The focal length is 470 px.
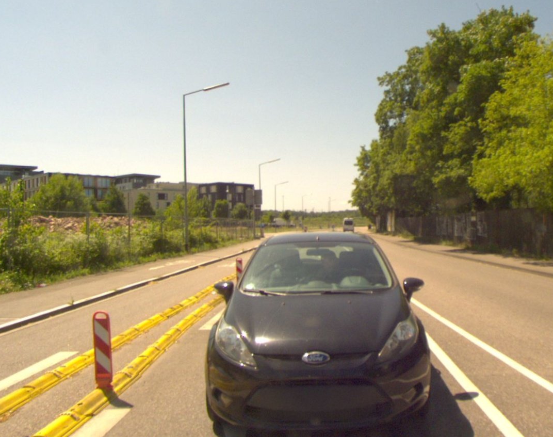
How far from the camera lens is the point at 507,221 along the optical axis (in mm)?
20789

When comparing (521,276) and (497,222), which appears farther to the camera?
(497,222)

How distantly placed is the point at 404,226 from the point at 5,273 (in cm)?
4014

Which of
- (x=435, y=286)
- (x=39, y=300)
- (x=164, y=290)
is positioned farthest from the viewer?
(x=164, y=290)

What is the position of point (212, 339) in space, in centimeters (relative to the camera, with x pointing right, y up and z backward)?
(-46, -93, -368)

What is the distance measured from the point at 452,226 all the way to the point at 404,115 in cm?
1059

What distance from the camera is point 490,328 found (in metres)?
6.98

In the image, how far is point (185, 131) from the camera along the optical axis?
25148mm

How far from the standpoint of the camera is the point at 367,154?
62.6 m

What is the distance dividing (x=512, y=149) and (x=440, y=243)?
13.6 meters

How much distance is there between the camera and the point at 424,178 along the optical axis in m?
25.1

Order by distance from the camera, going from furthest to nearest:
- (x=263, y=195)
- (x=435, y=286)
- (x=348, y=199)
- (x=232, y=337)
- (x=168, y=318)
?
(x=348, y=199)
(x=263, y=195)
(x=435, y=286)
(x=168, y=318)
(x=232, y=337)

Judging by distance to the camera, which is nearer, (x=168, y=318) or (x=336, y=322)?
(x=336, y=322)

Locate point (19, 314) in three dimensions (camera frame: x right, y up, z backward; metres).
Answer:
(-4.74, -1.82, -9.47)

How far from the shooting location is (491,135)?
1987cm

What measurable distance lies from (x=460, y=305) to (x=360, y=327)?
21.6 feet

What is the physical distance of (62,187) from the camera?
67.9 meters

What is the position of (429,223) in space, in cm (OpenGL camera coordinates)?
(1195, -41, -3477)

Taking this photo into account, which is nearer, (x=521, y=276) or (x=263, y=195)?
(x=521, y=276)

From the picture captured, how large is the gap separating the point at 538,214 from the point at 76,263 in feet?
54.3

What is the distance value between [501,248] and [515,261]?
4.00m

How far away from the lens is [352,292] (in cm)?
491

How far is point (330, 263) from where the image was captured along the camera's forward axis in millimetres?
4449
